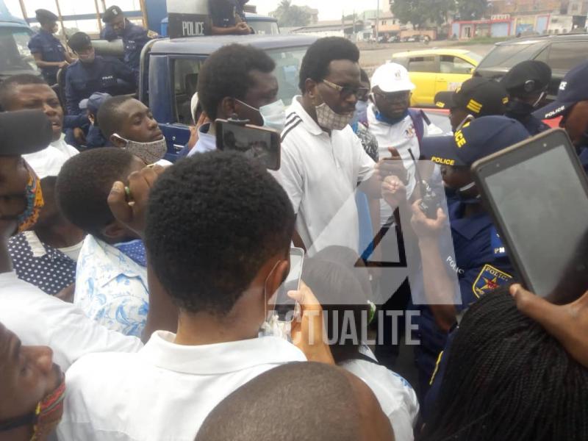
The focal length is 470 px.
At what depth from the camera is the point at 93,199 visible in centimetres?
156

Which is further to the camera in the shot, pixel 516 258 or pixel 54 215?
pixel 54 215

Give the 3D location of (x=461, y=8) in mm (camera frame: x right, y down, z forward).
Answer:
(16370, -20759, 45625)

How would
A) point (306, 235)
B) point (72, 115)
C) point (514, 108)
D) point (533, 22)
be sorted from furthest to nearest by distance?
point (533, 22) > point (72, 115) > point (514, 108) > point (306, 235)

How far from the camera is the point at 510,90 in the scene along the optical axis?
308 cm

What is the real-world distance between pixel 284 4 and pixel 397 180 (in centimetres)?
7739

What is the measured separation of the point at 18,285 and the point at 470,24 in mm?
47608

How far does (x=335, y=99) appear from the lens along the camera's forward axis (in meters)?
2.35

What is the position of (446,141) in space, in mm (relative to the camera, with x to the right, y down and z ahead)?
(628, -326, 1920)

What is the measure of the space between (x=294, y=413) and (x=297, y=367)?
102 mm

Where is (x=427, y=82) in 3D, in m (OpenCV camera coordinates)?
(3.11, -3.21, 10.87)

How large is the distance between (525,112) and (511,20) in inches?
1865

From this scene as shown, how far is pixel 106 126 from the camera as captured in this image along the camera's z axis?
295 centimetres

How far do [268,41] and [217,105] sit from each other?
2.38 m

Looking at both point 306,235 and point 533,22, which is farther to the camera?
point 533,22

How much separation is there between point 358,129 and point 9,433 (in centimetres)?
288

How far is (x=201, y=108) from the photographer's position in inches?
102

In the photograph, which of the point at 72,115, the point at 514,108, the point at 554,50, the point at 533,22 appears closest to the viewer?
the point at 514,108

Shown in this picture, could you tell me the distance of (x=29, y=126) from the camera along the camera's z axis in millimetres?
1299

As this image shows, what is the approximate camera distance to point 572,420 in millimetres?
835

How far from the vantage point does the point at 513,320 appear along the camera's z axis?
943mm

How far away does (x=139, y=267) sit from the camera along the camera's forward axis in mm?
1514

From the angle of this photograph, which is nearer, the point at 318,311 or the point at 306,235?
the point at 318,311
